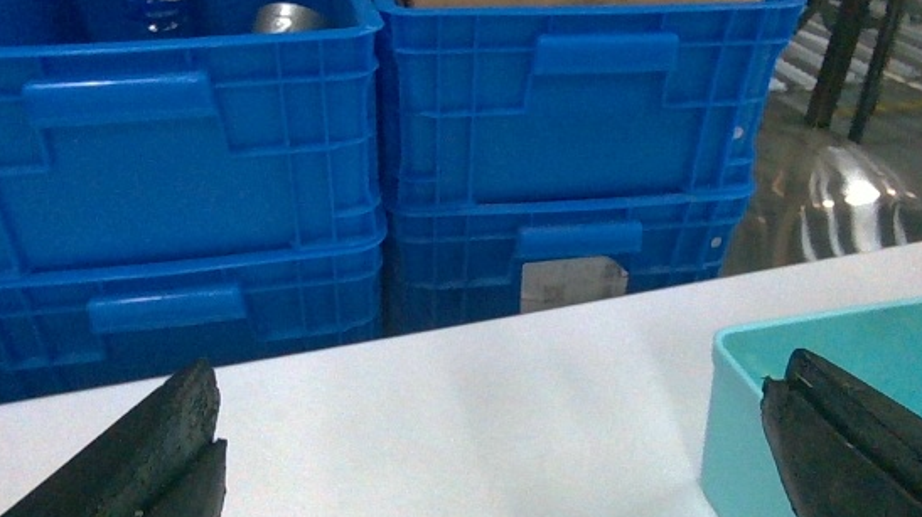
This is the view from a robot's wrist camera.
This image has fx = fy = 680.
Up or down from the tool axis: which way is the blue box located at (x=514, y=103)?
Down.
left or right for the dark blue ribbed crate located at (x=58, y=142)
Left.
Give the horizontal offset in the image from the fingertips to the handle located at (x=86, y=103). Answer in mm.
Left: 210 mm.
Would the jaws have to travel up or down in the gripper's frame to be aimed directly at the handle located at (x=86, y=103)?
Down.
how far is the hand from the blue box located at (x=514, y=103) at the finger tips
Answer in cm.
42 cm.
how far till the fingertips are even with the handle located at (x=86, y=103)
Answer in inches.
12 in.
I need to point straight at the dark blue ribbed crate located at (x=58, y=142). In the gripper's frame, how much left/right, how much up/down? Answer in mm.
Left: 240 mm, down: 102 mm.
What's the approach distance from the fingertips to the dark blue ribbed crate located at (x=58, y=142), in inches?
12 in.
